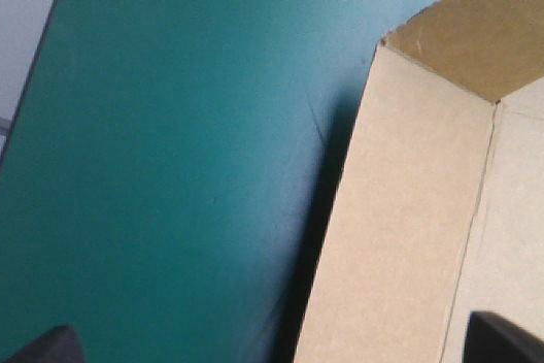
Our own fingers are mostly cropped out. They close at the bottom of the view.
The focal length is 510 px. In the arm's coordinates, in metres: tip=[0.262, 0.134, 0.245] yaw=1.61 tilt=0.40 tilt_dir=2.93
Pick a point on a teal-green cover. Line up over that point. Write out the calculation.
Teal-green cover: pixel (144, 217)
Where the gripper would land: (240, 284)
Gap right in the picture ≈ -0.053 m
Gap up in the picture ≈ 0.041 m
Picture right, in the arm's axes = (cos(yaw), sin(yaw)) = (cos(1.61), sin(1.61)) = (-0.039, 0.999)
Picture up, in the arm's axes = (-sin(yaw), cos(yaw)) = (-0.999, -0.039)
Move = gap right × picture right + gap up × picture up = -0.053 × (-0.039, 0.999) + 0.041 × (-0.999, -0.039) = (-0.039, -0.055) m
Goal = tip + move = (0.262, 0.134) + (-0.039, -0.055) = (0.223, 0.079) m
Distance to move = √((-0.039)² + (-0.055)²) = 0.067 m
Lined up already (within 0.02 m)? 0.067 ≥ 0.02, so no
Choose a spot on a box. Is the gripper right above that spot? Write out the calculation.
Box: pixel (468, 206)
Where the gripper would land: (240, 284)
Gap right in the picture ≈ 0.137 m
Gap up in the picture ≈ 0.042 m
Picture right, in the arm's axes = (cos(yaw), sin(yaw)) = (cos(1.61), sin(1.61)) = (-0.039, 0.999)
Picture up, in the arm's axes = (-sin(yaw), cos(yaw)) = (-0.999, -0.039)
Move = gap right × picture right + gap up × picture up = 0.137 × (-0.039, 0.999) + 0.042 × (-0.999, -0.039) = (-0.047, 0.135) m
Goal = tip + move = (0.262, 0.134) + (-0.047, 0.135) = (0.215, 0.269) m
Distance to move = √((-0.047)² + 0.135²) = 0.143 m
Lined up (within 0.02 m)? 0.143 ≥ 0.02, so no
